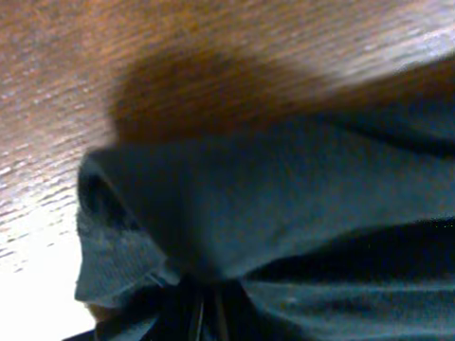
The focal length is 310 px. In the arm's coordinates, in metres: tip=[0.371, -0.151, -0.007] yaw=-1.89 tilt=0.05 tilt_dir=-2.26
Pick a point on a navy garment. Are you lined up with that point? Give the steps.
Navy garment: pixel (339, 211)
Spot straight below the gripper: (207, 267)
Gap right in the image: about 0.041 m
Gap up in the image: about 0.021 m
Image right, in the arm's axes = (cos(yaw), sin(yaw)) = (cos(-1.89), sin(-1.89)) = (-0.314, -0.949)
Image up, in the arm's axes = (-sin(yaw), cos(yaw)) = (0.949, -0.314)
Move = gap right * image right + gap up * image up = 0.041 * (-0.314, -0.949) + 0.021 * (0.949, -0.314) = (0.007, -0.046) m
Target = tip + move = (0.371, -0.151) + (0.007, -0.046) = (0.378, -0.197) m
Distance to move = sqrt(0.007^2 + (-0.046)^2) = 0.047 m
Lined up (within 0.02 m)? 0.047 >= 0.02, so no
